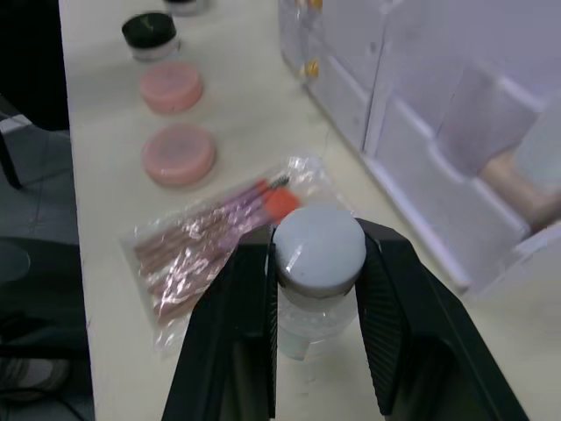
| camera-to-spot at [110, 66] distance | 34.3 centimeters. |
| the spot at [428, 280] depth value | 6.7 centimeters. |
| the spot at [150, 284] camera range | 21.0 centimeters. |
| lens-to-spot at [393, 192] distance | 23.1 centimeters. |
